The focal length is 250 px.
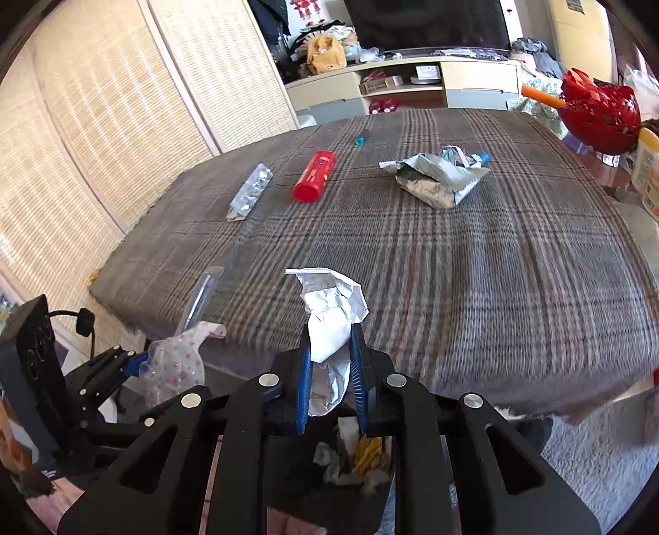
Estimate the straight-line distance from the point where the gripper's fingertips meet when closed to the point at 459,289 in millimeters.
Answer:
97

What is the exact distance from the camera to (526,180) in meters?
0.21

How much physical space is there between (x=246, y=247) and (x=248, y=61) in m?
1.01

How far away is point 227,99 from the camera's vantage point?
2.465 ft

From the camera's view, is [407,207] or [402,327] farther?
[407,207]

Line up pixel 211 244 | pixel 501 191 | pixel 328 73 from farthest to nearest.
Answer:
1. pixel 328 73
2. pixel 211 244
3. pixel 501 191

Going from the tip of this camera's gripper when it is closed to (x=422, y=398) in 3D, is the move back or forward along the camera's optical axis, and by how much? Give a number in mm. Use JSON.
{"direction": "back", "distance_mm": 63}

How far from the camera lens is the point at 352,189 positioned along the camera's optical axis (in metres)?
0.28

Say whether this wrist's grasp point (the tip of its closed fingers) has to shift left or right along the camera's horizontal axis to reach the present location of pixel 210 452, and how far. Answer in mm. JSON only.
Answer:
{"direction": "left", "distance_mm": 38}

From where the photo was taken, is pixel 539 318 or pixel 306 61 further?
pixel 306 61

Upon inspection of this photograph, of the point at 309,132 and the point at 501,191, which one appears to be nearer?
the point at 501,191

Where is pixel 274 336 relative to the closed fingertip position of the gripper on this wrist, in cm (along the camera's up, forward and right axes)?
(-1.3, 5.4, -4.2)

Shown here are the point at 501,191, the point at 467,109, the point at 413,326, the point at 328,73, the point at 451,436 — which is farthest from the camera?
the point at 328,73

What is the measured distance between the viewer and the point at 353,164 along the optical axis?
331mm

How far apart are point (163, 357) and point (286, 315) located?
10.6 centimetres

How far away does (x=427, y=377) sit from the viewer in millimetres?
132

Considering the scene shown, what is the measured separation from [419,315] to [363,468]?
0.37 m

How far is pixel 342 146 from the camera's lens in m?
0.39

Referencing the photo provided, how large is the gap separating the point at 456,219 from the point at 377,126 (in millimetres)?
315

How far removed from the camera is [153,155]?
25.91 inches

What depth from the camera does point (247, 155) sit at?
540mm

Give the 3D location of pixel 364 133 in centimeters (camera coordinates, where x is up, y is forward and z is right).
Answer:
(23.5, 38.5, 6.0)

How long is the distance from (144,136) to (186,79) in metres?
0.24

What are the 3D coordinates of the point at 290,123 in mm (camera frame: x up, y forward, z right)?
(708, 1058, -186)

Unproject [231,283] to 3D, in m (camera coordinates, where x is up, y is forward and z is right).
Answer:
(-0.012, 0.238, -0.096)

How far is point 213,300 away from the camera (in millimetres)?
231

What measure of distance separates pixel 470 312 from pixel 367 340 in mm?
71
